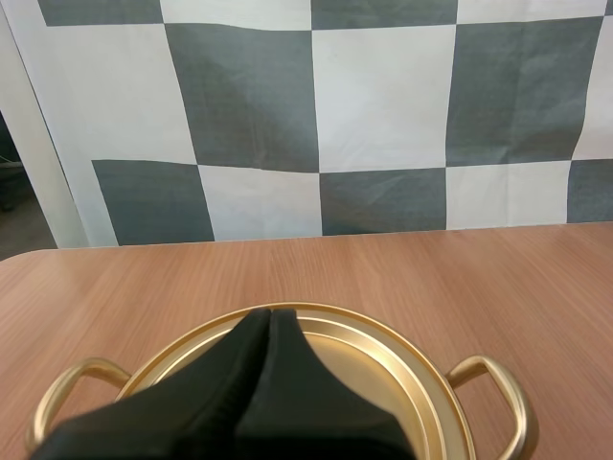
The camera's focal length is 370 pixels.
The image puts the spot at (397,183) at a depth of 455 millimetres.
Looking at the spot at (217,268) and the spot at (45,380), the camera sits closer to the spot at (45,380).
The distance between the camera and the spot at (31,118) comes out to 460 millimetres.
Between the spot at (355,69) and the spot at (134,163), the one that lies farther from the camera is the spot at (134,163).
